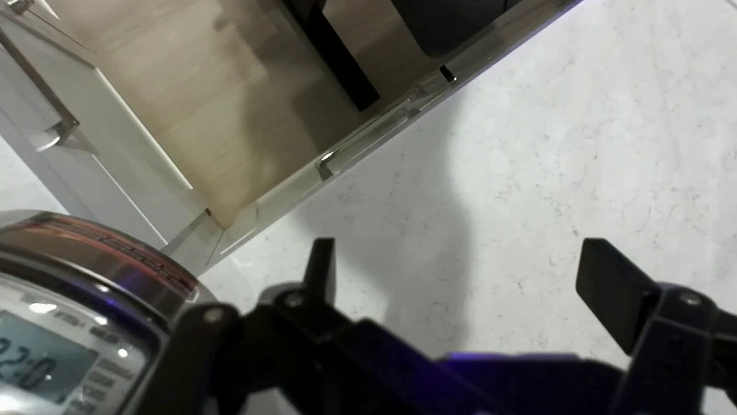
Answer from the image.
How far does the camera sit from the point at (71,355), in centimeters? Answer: 19.2 centimeters
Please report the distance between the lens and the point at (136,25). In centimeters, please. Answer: 120.0 centimeters
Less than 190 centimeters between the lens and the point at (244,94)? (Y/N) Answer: Y
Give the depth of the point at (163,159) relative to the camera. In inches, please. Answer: 43.7 inches
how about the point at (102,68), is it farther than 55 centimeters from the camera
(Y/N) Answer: Y
